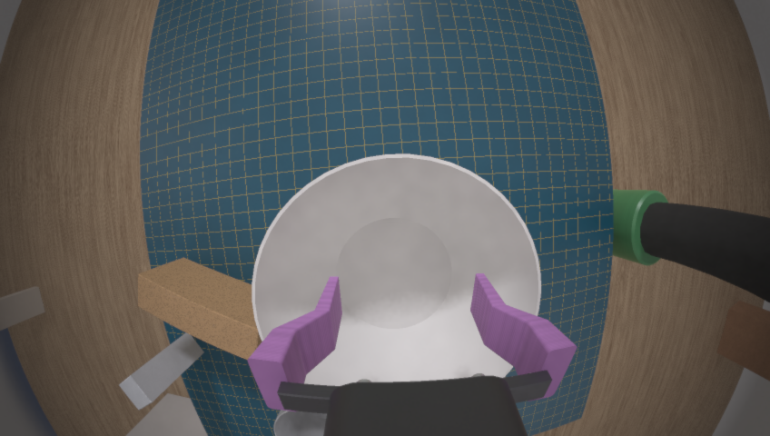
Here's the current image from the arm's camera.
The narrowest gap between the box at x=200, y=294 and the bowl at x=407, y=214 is 0.01 meters.
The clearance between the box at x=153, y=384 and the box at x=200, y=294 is 0.05 meters.
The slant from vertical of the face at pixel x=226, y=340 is 90°.
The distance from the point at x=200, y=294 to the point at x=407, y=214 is 0.19 meters.
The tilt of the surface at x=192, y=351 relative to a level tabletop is 90°.
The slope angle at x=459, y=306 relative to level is 57°.
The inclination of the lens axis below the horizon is 85°.
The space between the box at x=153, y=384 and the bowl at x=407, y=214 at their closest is 0.14 meters.
